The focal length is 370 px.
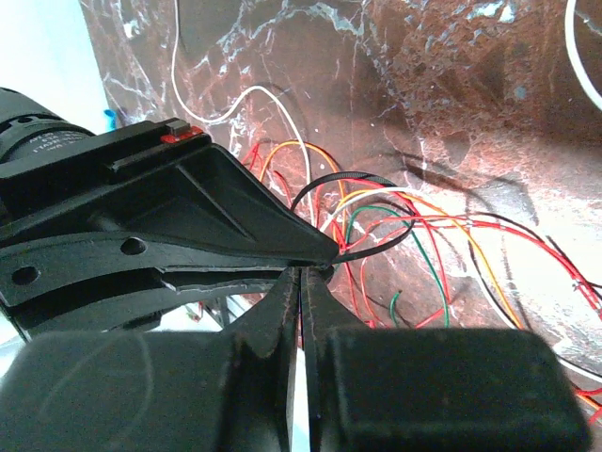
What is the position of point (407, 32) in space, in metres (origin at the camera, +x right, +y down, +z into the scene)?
(0.050, -0.094, 0.176)

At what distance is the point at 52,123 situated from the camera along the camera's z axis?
0.172 metres

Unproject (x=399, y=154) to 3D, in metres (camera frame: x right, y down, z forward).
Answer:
(0.053, -0.041, 0.203)

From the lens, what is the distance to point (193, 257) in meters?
0.138

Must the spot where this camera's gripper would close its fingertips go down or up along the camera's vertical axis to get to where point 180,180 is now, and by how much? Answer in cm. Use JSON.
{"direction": "up", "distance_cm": 3.9}

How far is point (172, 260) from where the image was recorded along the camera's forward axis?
0.450 ft

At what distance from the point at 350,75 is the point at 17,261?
0.180m

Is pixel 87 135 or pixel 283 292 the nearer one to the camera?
pixel 283 292

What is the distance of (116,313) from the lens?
0.479 feet

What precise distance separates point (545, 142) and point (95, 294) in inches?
7.33

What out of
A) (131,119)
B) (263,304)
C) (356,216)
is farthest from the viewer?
(131,119)

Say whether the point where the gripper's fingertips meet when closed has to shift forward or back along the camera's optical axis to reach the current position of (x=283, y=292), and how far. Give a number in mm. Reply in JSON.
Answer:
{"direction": "back", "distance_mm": 36}

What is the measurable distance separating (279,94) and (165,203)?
144 mm

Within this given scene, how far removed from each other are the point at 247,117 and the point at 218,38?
6.8 centimetres

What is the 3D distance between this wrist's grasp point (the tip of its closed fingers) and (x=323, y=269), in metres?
0.014

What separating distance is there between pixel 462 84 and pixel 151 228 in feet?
0.483

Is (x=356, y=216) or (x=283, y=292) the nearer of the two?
(x=283, y=292)

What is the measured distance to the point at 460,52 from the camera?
0.527 feet

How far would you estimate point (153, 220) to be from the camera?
0.148 m

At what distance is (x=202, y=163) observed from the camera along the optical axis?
0.552 ft

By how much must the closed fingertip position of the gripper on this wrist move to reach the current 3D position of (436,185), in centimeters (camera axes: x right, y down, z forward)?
(7.5, -4.1, 4.3)

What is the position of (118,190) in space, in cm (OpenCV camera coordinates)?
(-7.0, -1.4, 13.8)

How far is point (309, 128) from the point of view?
253mm

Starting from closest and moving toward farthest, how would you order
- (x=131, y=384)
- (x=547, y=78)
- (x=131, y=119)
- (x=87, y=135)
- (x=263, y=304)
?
(x=131, y=384)
(x=263, y=304)
(x=547, y=78)
(x=87, y=135)
(x=131, y=119)

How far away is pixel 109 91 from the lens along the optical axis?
58.8 cm

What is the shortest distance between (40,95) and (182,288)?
0.649 meters

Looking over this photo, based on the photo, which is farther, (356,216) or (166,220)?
(356,216)
